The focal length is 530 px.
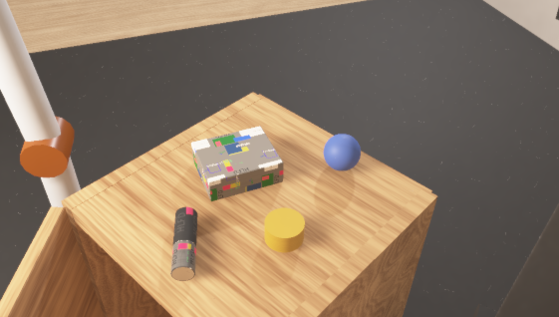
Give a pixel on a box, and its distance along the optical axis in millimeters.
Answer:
[237, 162], 544 millimeters

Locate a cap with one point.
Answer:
(284,229)

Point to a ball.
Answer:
(342, 152)

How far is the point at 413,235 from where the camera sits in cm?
55.1

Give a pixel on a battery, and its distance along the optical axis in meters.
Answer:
(184, 244), 0.473 meters

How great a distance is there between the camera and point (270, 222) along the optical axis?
1.621 ft

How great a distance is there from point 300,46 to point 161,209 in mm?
885

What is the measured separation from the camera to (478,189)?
0.958 meters

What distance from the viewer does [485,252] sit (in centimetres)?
85.1

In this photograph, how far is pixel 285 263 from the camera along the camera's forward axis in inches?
19.09

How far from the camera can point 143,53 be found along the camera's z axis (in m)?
1.298

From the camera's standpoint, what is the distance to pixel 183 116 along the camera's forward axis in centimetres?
111.0

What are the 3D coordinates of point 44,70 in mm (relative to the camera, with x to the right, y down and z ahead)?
(-540, -203, 1234)

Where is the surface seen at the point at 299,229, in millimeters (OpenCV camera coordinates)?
(18, 65, 488)

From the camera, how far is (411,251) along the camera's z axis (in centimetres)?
57.5
